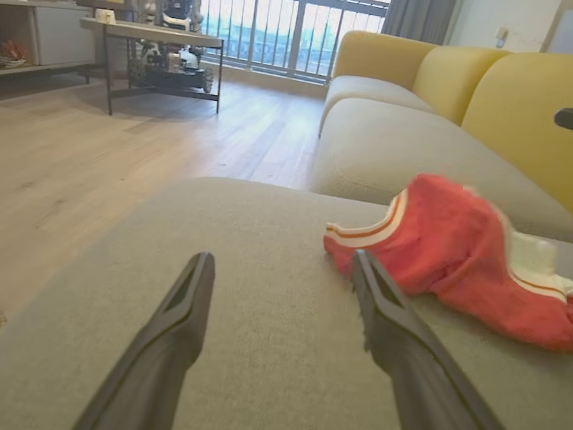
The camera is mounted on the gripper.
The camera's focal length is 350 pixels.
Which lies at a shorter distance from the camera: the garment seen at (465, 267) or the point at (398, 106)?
The garment seen at (465, 267)
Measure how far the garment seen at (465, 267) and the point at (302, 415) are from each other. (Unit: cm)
18 cm
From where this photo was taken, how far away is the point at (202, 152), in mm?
1688 mm
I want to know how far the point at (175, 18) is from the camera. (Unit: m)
2.65 m
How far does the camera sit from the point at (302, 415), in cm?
21 cm
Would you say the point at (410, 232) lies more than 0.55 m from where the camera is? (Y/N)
N
